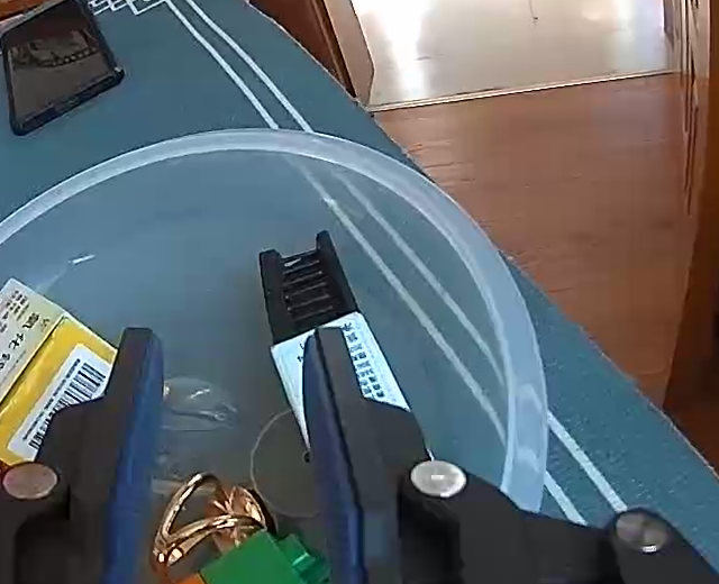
1. distance camera the point at (228,374)
Roughly is fine. Say it as you would aloud.
nine inches
2. Estimate how far from the lens the point at (217,294) is. Roughly is fine. Say it as you would aloud.
nine inches
3. Along the viewing direction, how far away is the point at (263,413)? Roughly is fine. Say it as you would aloud.
eight inches
4. 20 inches: is the point at (2,307) farther than that from the camera? Yes or no?
no
5. Where along the depth axis is the point at (126,490), counting from the camera? Roughly is fine. Say it as you would aloud.
three inches
6. i need the depth for the point at (92,37)
Roughly is fine. Say it as you would aloud.
sixteen inches
7. How far back from the lens is the point at (474,507)? Roughly is fine. Say it as you would aloud.
three inches
